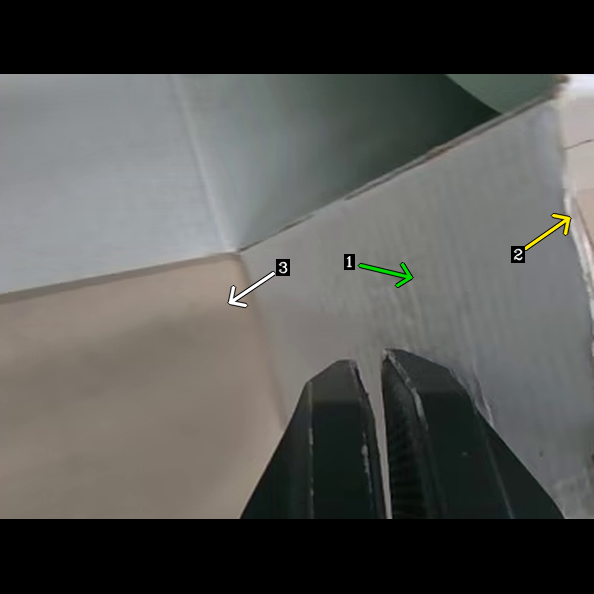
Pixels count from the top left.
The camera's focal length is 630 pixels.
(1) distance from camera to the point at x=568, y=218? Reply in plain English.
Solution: About 3.0 inches.
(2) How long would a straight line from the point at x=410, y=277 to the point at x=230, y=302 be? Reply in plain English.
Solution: About 2.0 inches apart.
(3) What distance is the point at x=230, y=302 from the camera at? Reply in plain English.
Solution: It's about 5.4 inches away.
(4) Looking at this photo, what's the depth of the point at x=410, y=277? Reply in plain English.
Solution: Close to 3.9 inches.
